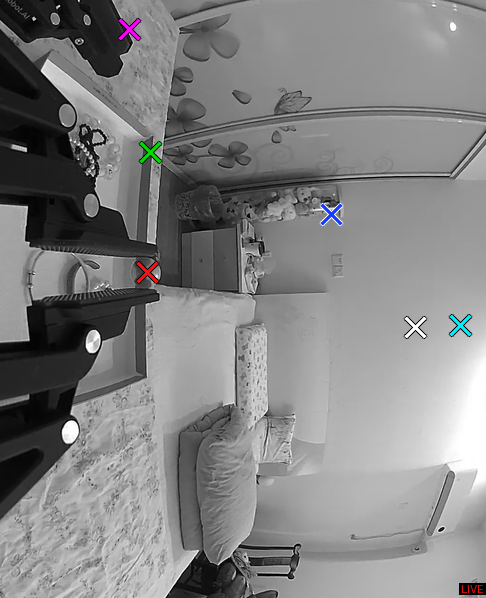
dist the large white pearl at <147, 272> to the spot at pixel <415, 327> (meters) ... 2.32
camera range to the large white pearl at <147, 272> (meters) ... 0.12
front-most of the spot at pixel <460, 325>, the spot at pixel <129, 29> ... spot at pixel <129, 29>
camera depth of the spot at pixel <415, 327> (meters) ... 1.98
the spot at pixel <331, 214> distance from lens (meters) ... 2.11
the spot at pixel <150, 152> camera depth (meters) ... 0.35
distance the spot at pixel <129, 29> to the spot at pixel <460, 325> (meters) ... 2.57
